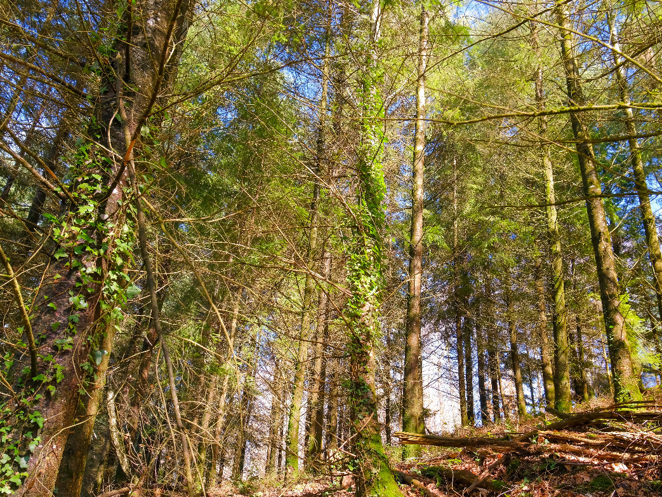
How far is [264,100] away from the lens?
734cm

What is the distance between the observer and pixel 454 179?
49.4ft

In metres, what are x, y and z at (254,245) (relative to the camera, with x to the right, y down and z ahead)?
(-1.51, -0.06, 8.04)

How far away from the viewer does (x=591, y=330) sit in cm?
1217

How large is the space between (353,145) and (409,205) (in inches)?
346

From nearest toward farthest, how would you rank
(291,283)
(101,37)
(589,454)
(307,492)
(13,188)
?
(101,37), (589,454), (307,492), (291,283), (13,188)

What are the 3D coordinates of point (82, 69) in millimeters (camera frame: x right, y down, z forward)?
(-1948, -1409, 3264)

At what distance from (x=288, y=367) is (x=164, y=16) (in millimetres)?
4430

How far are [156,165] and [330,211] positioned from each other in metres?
4.28

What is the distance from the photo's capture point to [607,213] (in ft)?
40.8

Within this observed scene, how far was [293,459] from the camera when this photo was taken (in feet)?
26.2

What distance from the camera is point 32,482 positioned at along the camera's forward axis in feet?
8.49

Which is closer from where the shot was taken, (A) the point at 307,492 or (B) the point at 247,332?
(B) the point at 247,332

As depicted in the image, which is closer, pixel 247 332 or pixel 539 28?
pixel 539 28

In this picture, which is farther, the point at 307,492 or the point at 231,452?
the point at 231,452

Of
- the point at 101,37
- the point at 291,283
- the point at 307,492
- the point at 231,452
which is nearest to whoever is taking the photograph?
the point at 101,37

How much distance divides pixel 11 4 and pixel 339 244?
3.60m

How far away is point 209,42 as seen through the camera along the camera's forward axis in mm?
8017

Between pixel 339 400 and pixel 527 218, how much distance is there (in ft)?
27.7

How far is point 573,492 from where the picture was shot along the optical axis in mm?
3564

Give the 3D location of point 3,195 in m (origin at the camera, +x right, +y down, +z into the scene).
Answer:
(-6.51, -1.06, 8.35)

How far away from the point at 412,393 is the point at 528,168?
25.4 feet

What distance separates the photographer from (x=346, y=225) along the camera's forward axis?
4.88 metres
